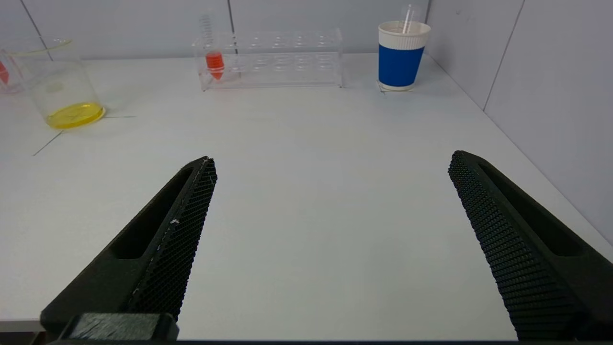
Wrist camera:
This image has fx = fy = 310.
camera range gap the surface at x=534, y=27 over the surface at x=459, y=314 - 12.8 cm.
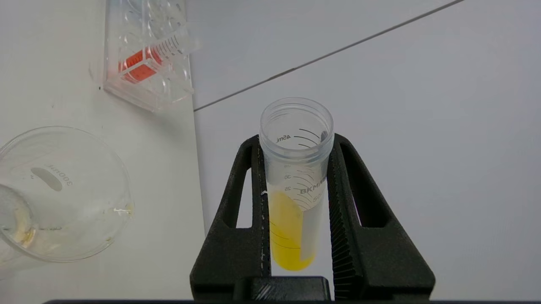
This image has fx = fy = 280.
camera range gap the surface at x=200, y=60 over the surface at x=500, y=109 - 21.0 cm.
